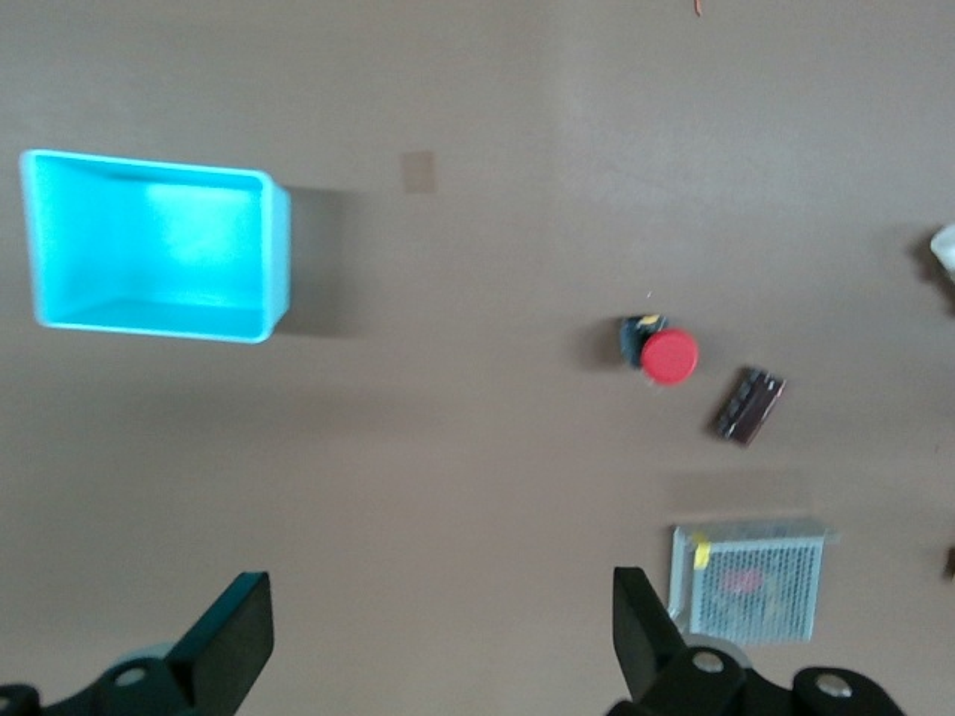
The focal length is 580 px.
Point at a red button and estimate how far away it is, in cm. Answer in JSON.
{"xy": [672, 351], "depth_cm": 38.8}
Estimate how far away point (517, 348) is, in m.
0.46
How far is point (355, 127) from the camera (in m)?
0.41
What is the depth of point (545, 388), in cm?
46.8
